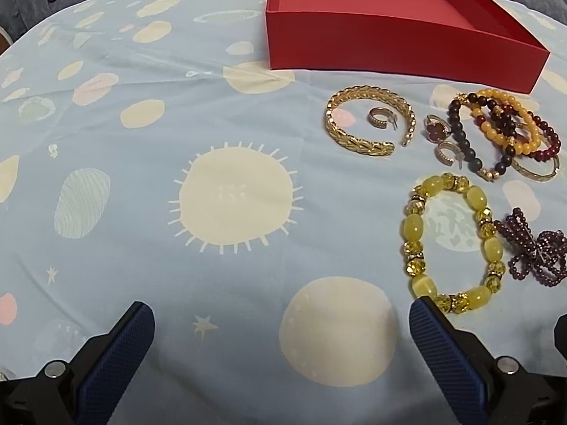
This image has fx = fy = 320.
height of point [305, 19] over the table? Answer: It's 4.4 cm up.
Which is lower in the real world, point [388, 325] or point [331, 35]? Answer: It's point [388, 325].
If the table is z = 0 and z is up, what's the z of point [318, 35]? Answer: Its height is 3.1 cm.
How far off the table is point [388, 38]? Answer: Its height is 3.2 cm.
